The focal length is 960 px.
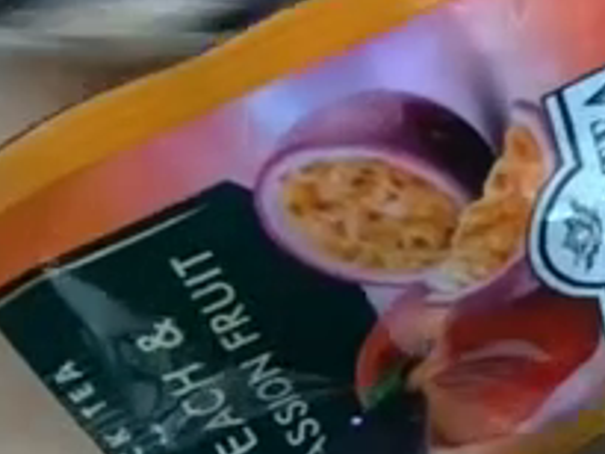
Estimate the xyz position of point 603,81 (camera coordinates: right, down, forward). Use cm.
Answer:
(2.7, -1.3, 8.5)

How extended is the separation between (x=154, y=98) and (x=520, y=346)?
0.043 meters

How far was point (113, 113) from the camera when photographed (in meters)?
0.078

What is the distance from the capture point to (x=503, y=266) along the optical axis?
0.090 meters

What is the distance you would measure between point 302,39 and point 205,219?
0.056ft

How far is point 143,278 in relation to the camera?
8.2 cm

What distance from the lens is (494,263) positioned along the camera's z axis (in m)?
0.089

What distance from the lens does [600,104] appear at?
0.281 feet

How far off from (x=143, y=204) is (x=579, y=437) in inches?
2.10

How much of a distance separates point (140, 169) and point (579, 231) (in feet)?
0.136

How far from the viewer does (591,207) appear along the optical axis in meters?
0.090

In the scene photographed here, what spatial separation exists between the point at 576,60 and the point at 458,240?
1.9cm

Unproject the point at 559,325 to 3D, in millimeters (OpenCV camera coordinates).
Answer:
(26, 10, 94)

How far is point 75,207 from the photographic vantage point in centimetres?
7.9

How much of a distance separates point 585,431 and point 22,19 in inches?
2.71

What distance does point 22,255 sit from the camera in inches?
3.11

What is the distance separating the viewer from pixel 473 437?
0.318 feet

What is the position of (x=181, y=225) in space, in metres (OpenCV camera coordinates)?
(-0.010, 0.000, 0.081)
